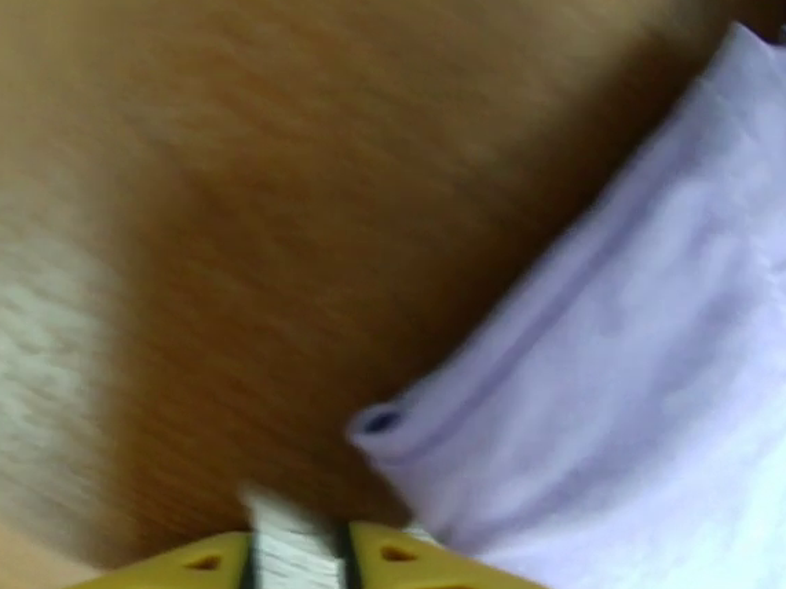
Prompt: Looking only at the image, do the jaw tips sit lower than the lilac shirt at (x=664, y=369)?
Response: Yes.

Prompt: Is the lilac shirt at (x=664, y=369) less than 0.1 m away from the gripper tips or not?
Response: Yes.

